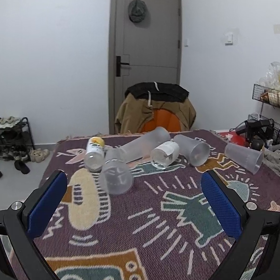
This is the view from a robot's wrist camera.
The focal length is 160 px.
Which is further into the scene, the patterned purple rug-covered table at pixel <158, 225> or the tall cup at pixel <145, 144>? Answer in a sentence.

From the camera's viewpoint, the farther of the patterned purple rug-covered table at pixel <158, 225> and the tall cup at pixel <145, 144> is the tall cup.

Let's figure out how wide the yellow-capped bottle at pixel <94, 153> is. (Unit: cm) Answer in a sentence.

The yellow-capped bottle at pixel <94, 153> measures 5.8 cm across.

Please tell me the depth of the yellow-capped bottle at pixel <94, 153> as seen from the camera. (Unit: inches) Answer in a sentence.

From where the picture was taken, the yellow-capped bottle at pixel <94, 153> is about 18.4 in away.

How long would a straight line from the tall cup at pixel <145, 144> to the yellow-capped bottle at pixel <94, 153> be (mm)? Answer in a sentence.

The straight-line distance between the tall cup at pixel <145, 144> and the yellow-capped bottle at pixel <94, 153> is 177 mm.

